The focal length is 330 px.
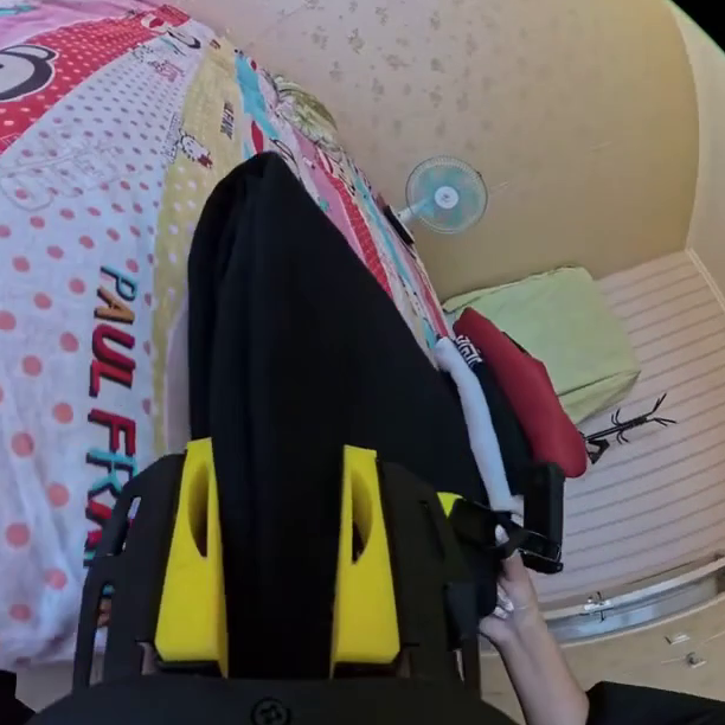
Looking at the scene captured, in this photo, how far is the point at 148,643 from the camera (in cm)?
4.0

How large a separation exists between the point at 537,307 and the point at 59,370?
2.213 metres

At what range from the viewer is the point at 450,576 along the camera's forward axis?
0.071 meters

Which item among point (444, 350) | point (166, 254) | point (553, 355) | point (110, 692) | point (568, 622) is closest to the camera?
point (110, 692)

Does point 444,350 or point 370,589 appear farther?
point 444,350

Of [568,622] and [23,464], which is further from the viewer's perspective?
[568,622]

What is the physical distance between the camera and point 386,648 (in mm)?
51

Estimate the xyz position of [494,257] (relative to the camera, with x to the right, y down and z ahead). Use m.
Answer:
(0.763, -0.621, 1.893)

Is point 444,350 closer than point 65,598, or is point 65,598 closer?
point 65,598

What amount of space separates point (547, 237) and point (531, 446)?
5.836 ft

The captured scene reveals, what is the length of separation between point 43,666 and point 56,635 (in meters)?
0.023

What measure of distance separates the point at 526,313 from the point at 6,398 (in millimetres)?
2193

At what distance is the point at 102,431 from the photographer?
8.8 centimetres

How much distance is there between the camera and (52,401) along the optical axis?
0.252 feet

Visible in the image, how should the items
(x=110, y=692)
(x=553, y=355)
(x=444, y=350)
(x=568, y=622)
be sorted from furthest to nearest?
(x=553, y=355)
(x=568, y=622)
(x=444, y=350)
(x=110, y=692)

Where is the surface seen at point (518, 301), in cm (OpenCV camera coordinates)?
(94.2, -40.0, 198.8)

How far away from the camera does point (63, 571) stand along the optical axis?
0.058 metres

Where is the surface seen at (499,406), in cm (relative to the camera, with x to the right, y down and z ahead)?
(22.5, 6.2, 53.5)

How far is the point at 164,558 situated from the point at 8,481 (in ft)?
0.183

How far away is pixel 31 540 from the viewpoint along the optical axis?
5.4cm

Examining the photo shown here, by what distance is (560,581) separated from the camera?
5.017 ft

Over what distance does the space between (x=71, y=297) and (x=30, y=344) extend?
29 millimetres

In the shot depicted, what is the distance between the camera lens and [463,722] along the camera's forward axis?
34 millimetres
